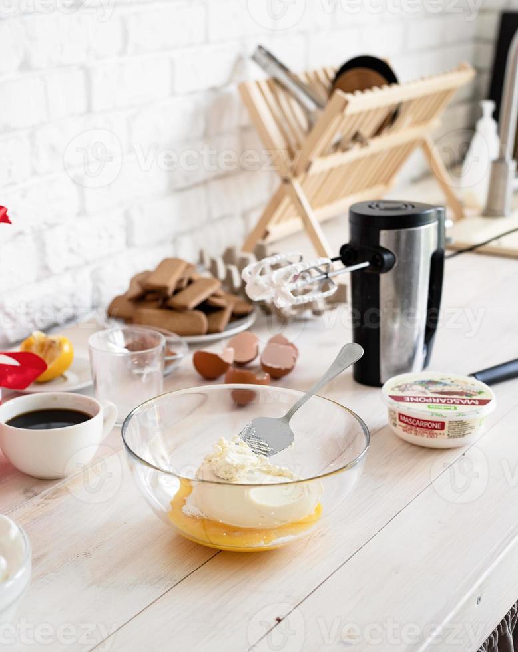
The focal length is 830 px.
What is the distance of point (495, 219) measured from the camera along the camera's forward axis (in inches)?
70.5

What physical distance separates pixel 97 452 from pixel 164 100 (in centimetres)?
72

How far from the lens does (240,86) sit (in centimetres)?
147

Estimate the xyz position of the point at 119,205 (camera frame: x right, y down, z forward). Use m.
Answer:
(-0.23, -0.20, 1.37)

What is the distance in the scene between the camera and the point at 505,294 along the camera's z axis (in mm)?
1390

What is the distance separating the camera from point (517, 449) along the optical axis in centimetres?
90

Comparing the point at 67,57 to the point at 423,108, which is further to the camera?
the point at 423,108

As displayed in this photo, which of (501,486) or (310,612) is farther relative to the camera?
(501,486)

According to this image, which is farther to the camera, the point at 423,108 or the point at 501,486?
the point at 423,108

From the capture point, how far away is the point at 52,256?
1273 mm

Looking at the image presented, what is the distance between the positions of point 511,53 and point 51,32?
3.06ft

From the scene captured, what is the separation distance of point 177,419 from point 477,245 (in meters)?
0.82

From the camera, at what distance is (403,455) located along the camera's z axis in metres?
0.90

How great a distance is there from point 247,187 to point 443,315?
0.53 metres

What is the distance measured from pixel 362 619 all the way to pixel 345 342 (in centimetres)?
60

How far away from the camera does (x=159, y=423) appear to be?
32.9 inches

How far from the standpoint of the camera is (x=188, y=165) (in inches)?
58.7

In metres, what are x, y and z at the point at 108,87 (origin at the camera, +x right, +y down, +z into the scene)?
(-0.23, -0.37, 1.29)

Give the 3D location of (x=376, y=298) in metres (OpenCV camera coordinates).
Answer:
(0.15, -0.03, 1.03)

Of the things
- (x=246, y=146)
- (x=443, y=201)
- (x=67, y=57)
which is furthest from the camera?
(x=443, y=201)

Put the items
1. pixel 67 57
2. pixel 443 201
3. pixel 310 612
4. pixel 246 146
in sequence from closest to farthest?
pixel 310 612, pixel 67 57, pixel 246 146, pixel 443 201

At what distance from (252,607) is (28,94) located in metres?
0.82

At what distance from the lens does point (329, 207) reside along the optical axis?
1646 mm
